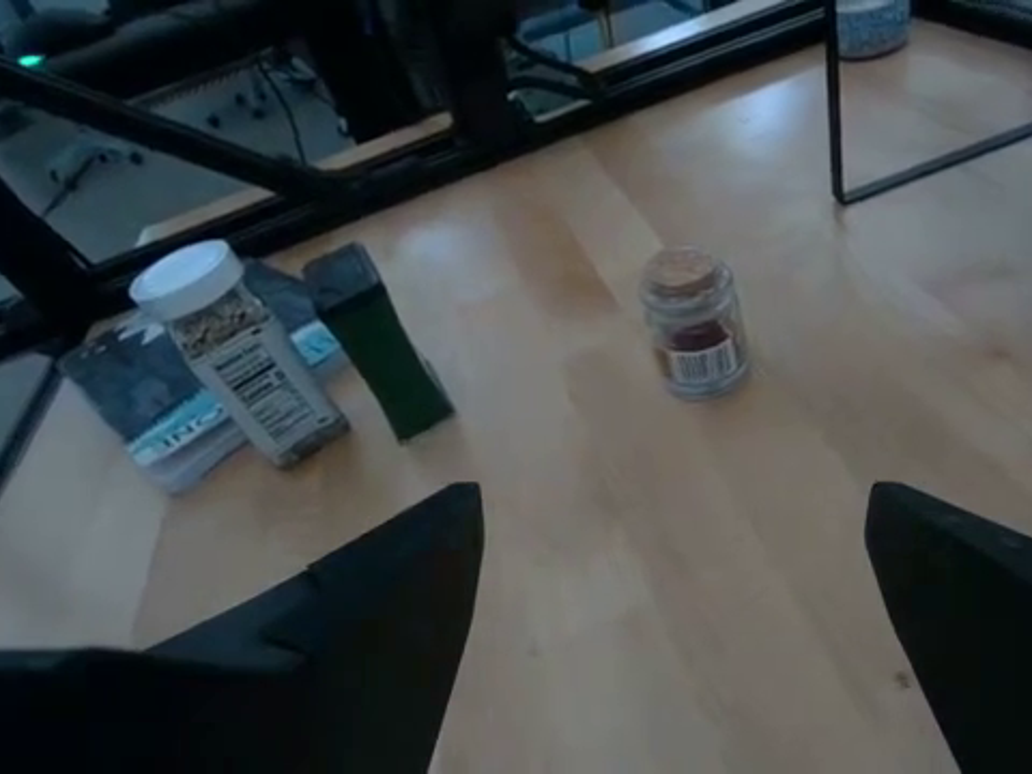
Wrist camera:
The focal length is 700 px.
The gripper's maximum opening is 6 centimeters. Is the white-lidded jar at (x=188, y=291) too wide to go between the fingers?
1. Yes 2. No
2.
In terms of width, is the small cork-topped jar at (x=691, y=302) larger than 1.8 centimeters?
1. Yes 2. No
1.
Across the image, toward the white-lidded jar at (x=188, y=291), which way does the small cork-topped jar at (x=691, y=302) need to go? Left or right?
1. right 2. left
2.
